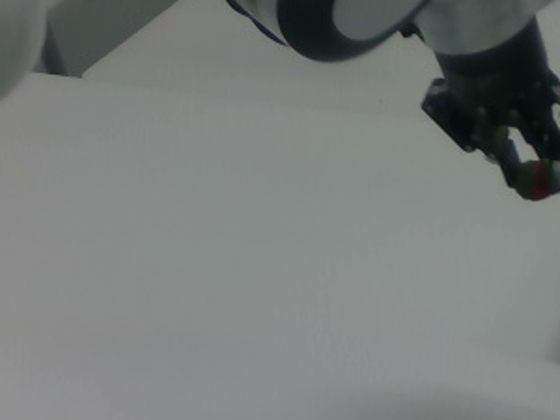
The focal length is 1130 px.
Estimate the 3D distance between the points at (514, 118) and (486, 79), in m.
0.059
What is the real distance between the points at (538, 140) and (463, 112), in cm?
7.0
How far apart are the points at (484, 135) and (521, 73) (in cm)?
8.9
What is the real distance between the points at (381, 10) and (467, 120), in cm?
24.6
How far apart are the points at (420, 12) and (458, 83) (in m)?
0.072
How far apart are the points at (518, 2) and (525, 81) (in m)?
0.068
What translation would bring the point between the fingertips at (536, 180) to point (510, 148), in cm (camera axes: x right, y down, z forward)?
-2.2, -2.5, -1.3
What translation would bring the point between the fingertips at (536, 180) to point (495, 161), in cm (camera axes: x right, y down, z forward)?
-3.4, -1.5, -1.0
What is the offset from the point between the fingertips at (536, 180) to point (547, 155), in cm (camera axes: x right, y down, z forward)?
0.0, -1.8, -5.2
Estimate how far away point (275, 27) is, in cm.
66.0
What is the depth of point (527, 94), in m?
0.801
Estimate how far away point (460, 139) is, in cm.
87.3
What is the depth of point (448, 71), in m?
0.781
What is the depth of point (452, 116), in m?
0.862
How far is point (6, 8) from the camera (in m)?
0.542
